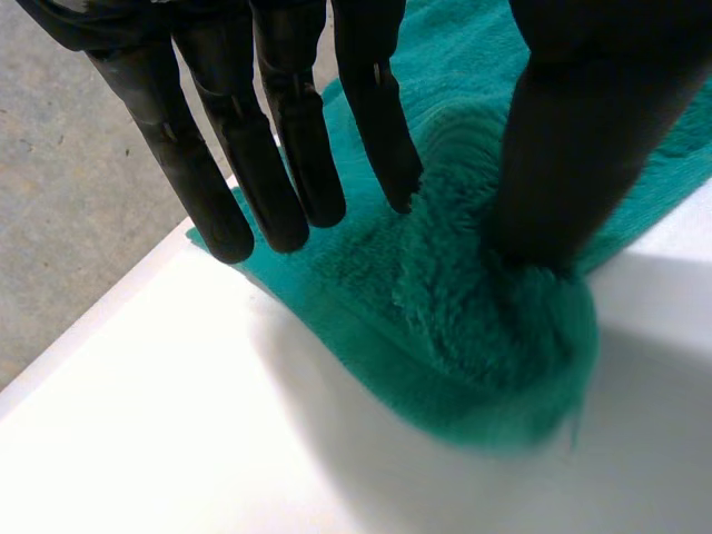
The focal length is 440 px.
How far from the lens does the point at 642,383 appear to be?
18.7 cm

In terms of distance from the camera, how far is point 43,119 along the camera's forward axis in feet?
1.543

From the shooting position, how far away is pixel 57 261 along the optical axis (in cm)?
50.0

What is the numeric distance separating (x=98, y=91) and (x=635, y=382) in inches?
22.39

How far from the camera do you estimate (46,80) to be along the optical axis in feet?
1.524

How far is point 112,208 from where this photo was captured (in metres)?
0.517

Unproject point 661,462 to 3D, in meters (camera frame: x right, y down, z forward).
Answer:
(0.118, 0.074, 0.168)

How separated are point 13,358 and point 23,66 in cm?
32.2

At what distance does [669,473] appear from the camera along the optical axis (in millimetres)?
164

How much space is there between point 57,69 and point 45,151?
89 mm

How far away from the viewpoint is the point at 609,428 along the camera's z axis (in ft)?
0.598

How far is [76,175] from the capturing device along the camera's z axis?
0.493 metres

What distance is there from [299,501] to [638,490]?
152 millimetres

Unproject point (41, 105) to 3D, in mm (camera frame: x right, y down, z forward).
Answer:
(-340, -179, 467)

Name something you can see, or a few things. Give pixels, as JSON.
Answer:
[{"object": "towel", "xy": [467, 335]}]
